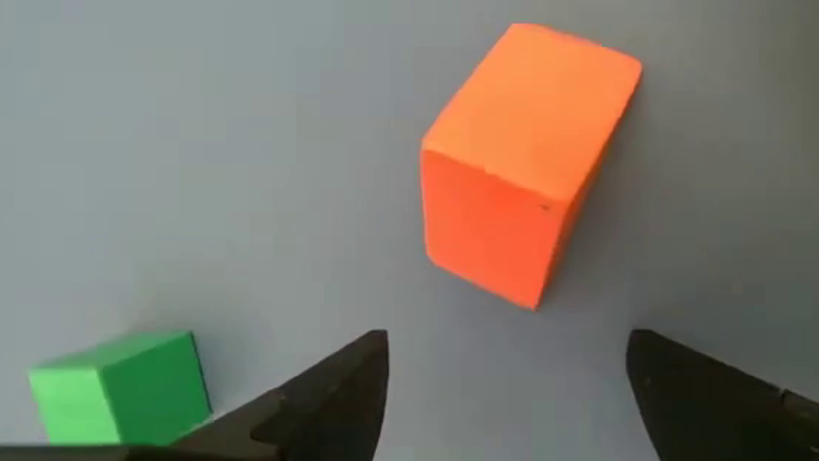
Question: Is a rightward sweep from the image centre the one that risks meeting the green block at (118,385)?
Answer: no

Question: If the orange-red block at (527,162) were shoved straight toward the green block at (118,385), which way would it slide in the camera's view, left or right?
Answer: left

Question: Sorting items by how far they are from the camera, closest first, does the orange-red block at (527,162) come after the green block at (118,385)?
Answer: no

